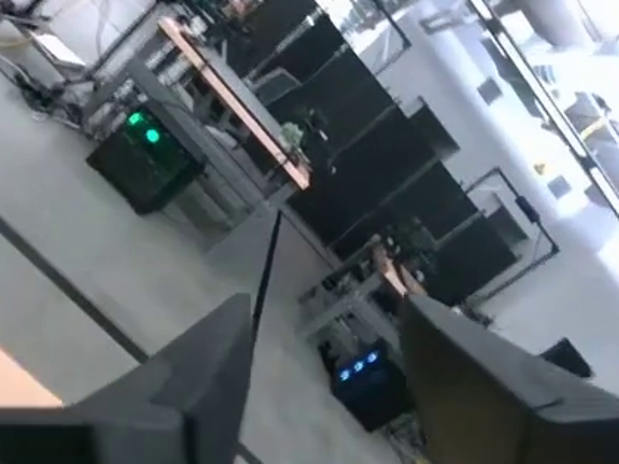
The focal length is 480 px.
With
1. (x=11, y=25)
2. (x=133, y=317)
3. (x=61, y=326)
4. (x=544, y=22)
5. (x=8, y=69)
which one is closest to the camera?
(x=61, y=326)

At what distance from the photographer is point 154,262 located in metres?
2.530

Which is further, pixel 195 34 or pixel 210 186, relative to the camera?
pixel 210 186

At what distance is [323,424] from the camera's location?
2.922 meters

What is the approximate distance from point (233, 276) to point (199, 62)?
1.417 meters

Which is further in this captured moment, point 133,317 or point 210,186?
point 210,186

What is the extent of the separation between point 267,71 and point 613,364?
3924mm

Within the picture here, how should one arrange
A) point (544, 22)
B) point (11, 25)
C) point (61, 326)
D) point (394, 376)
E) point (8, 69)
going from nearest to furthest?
point (61, 326) < point (8, 69) < point (11, 25) < point (394, 376) < point (544, 22)

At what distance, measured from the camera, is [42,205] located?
2.068m

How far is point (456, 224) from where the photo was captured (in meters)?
4.360

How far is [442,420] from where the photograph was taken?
84 mm

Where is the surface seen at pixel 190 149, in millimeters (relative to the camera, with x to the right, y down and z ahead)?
(-692, -479, 2718)

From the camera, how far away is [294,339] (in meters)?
3.418

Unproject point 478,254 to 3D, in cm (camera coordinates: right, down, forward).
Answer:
(151.4, 20.0, 436.5)

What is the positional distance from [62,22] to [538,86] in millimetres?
3711

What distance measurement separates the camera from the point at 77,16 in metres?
3.186

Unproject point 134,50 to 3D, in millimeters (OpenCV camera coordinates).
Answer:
(-1042, -1080, 2756)

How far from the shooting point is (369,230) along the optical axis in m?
4.530

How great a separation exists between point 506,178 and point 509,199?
185 millimetres

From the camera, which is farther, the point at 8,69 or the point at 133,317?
the point at 8,69

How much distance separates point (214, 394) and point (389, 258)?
3.888m

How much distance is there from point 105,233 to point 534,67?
3643 mm

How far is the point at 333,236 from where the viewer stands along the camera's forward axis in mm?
4695
